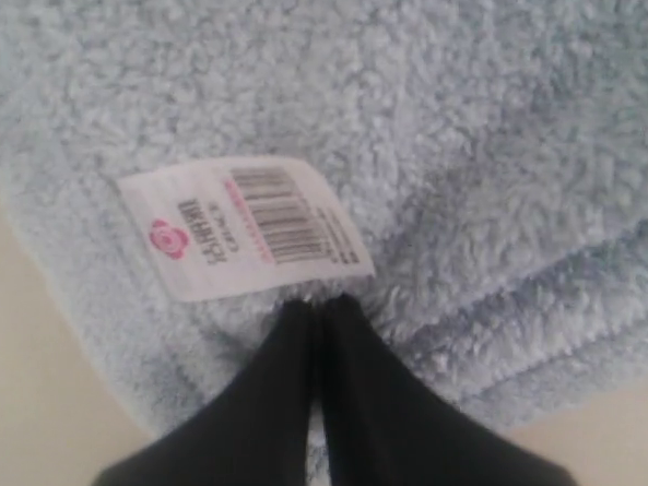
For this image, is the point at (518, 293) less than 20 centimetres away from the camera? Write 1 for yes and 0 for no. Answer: 1
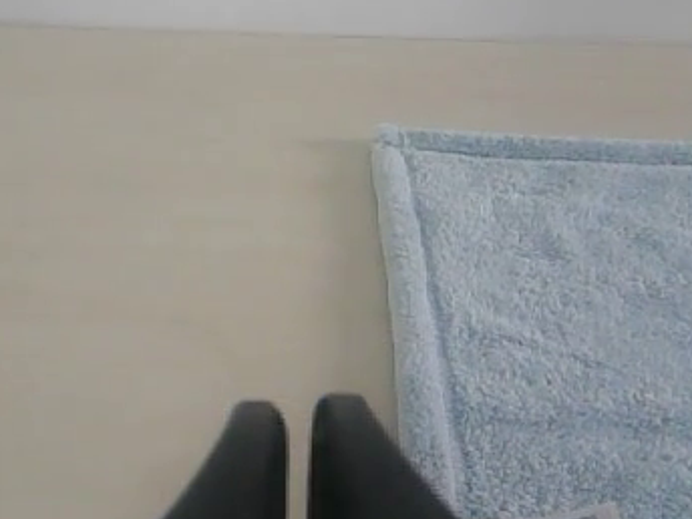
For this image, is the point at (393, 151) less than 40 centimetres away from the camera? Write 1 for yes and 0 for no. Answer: 0
